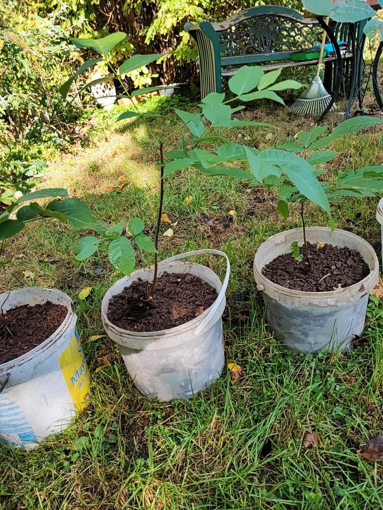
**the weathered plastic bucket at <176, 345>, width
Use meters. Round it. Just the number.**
0.29

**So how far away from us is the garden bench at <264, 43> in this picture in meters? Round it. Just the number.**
2.85

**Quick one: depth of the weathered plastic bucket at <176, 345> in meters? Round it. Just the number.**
1.08

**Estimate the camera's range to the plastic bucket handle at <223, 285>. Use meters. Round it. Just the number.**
1.10

